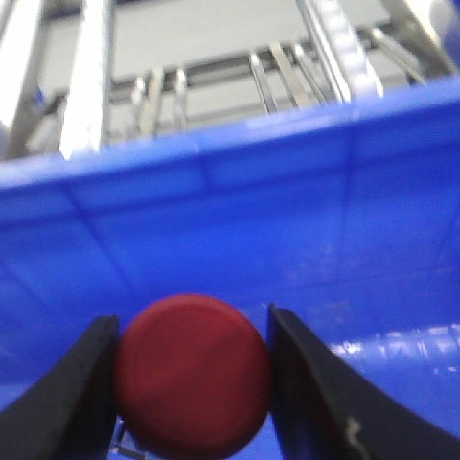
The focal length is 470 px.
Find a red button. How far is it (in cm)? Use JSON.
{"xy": [194, 374], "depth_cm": 10.0}
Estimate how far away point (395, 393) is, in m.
0.282
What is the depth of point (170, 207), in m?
0.238
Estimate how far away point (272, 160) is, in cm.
21.8
